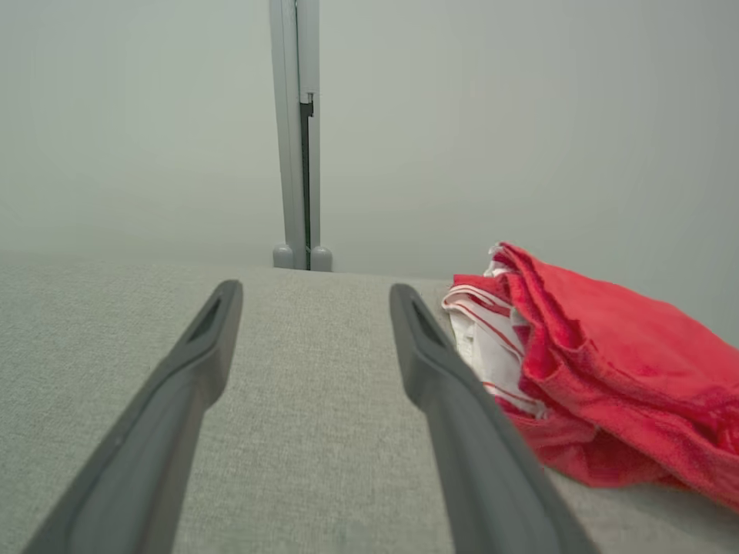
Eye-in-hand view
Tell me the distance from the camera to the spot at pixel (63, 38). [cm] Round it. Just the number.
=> 51
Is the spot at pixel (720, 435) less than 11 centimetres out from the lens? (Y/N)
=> N
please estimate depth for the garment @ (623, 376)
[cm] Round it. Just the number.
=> 18
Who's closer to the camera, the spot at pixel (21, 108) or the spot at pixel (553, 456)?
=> spot at pixel (553, 456)
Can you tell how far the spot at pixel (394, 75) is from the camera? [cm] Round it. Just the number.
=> 54
